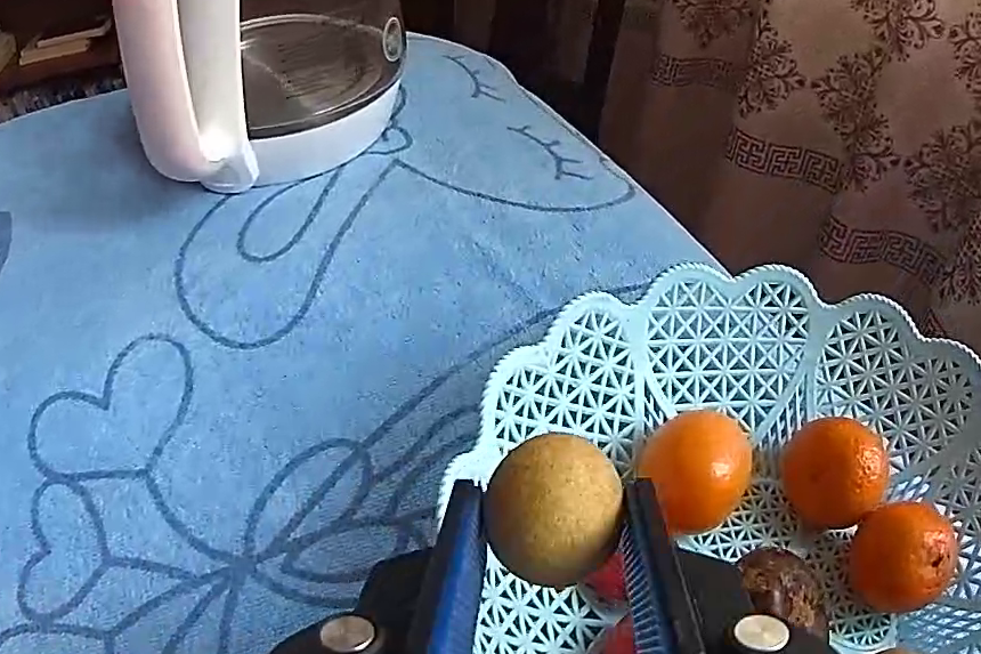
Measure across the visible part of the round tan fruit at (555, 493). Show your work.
Physical size ≈ 2.6 cm
Edge pixels: (536, 584), (569, 434)
Size in pixels = √((569 − 536)² + (584 − 434)²) = 154 px
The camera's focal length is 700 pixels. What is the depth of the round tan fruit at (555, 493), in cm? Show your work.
Distance from the camera = focal length × physical size ÷ size in pixels = 700 × 2.6 ÷ 154 = 11.8 cm
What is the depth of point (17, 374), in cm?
23.2
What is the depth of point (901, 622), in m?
0.21
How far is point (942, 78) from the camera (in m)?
0.61
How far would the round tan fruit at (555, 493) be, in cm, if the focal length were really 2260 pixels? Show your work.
Distance from the camera = focal length × physical size ÷ size in pixels = 2260 × 2.6 ÷ 154 = 38.2 cm
